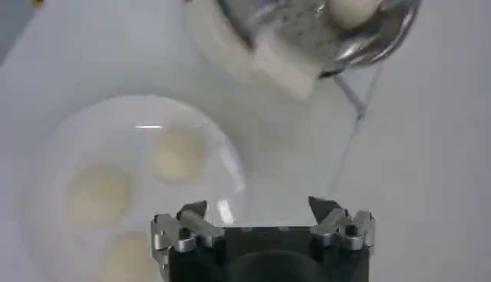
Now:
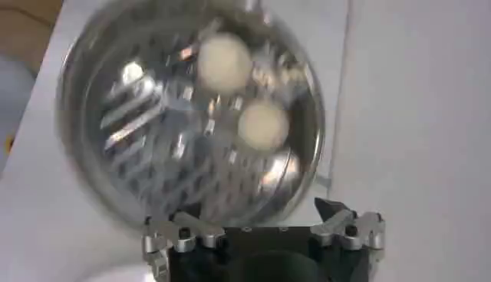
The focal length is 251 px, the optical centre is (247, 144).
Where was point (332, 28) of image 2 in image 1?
out of view
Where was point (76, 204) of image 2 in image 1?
[139, 16]
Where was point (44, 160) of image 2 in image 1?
out of view
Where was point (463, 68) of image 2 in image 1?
out of view
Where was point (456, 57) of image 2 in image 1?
out of view
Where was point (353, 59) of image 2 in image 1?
hidden
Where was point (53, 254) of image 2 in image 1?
[104, 50]
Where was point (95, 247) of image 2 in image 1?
[144, 65]
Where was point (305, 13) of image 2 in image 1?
out of view
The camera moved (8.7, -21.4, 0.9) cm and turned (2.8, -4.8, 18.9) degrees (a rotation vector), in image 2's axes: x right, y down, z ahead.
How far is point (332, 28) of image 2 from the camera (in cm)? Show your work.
In image 1: out of view, so can't triangulate
Depth ≈ 64.4 cm
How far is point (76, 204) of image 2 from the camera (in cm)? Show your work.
In image 1: (139, 16)
Lens distortion: small
With the camera's turn undone = (139, 16) rotated by (-2.8, 4.8, -18.9) degrees = (133, 71)
Parallax in y = 71 - 204 = -133 px
Pixels from centre = 71 - 144 = -73 px
Depth = (focal length × move down - pixels from centre × move ahead) / parallax = (251 × (-21.4) - (-73) × 0.9) / (-133) = (-5371.4 - (-65.7)) / (-133) = -5305.7 / (-133) = 39.9 cm
